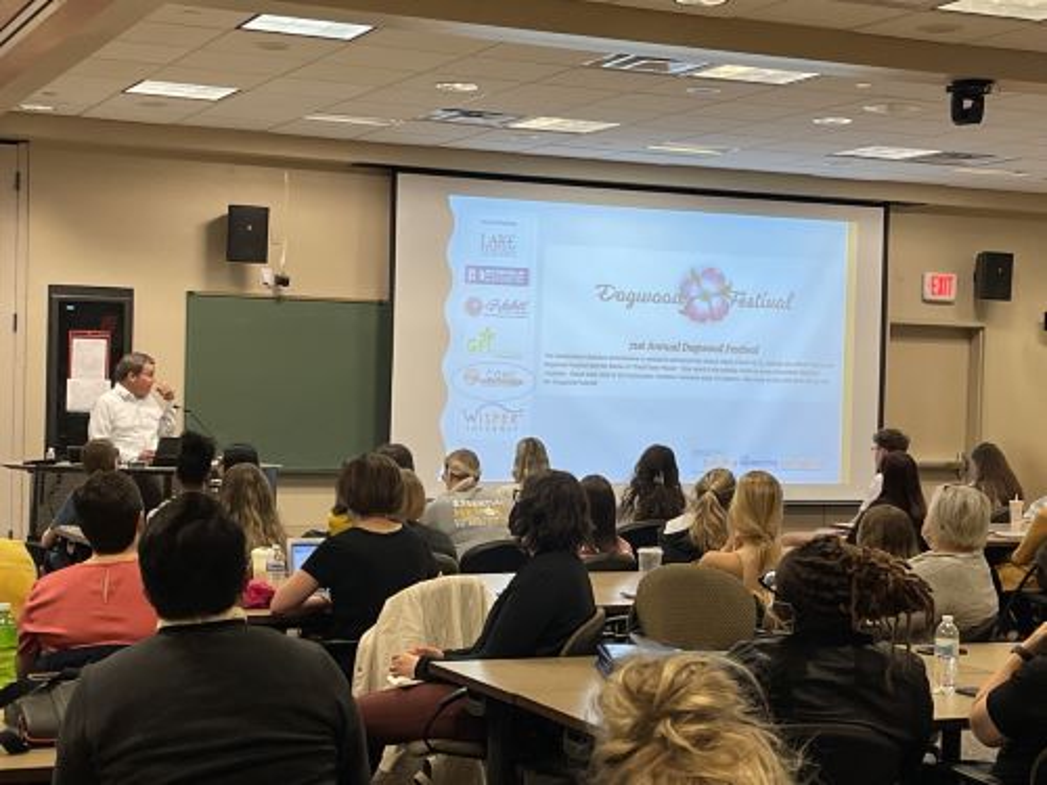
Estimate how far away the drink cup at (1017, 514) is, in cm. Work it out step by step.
Endpoints: (1016, 498), (1013, 531)
Real size ≈ 21.1 cm
Apparent size = sqrt((1016 - 1013)^2 + (531 - 498)^2) = 33 px
Focal length ≈ 1600 px
Distance from the camera = focal length * real size / apparent size = 1600 * 21.1 / 33 = 1023.0 cm
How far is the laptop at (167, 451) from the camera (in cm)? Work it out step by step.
Endpoints: (171, 436), (162, 467)
Real size ≈ 18.2 cm
Apparent size = sqrt((171 - 162)^2 + (467 - 436)^2) = 32 px
Distance from the camera = focal length * real size / apparent size = 1600 * 18.2 / 32 = 910.0 cm
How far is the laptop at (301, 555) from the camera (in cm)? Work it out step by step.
Endpoints: (319, 537), (291, 572)
Real size ≈ 17.4 cm
Apparent size = sqrt((319 - 291)^2 + (572 - 537)^2) = 45 px
Distance from the camera = focal length * real size / apparent size = 1600 * 17.4 / 45 = 618.7 cm
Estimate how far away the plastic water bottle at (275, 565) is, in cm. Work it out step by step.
Endpoints: (276, 544), (276, 587)
Real size ≈ 16.4 cm
Apparent size = 587 - 544 = 43 px
Distance from the camera = focal length * real size / apparent size = 1600 * 16.4 / 43 = 610.2 cm
